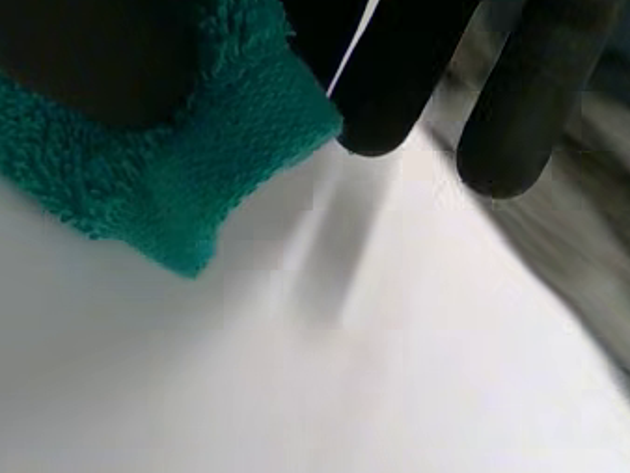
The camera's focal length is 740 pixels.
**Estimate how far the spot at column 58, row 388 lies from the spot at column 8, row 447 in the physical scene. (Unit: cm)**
The spot at column 8, row 447 and the spot at column 58, row 388 are 1.2 centimeters apart.

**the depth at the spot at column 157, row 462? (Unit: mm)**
Seen from the camera, the spot at column 157, row 462 lies at a depth of 124 millimeters.

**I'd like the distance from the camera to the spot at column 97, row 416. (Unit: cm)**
Seen from the camera, the spot at column 97, row 416 lies at a depth of 12.0 centimeters.

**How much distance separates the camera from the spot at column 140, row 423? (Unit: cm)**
The camera is separated from the spot at column 140, row 423 by 12.5 centimeters.

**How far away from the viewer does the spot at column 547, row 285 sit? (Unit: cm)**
In this image, the depth of the spot at column 547, row 285 is roughly 23.2 centimeters.

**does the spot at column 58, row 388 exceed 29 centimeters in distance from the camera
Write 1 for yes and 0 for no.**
0

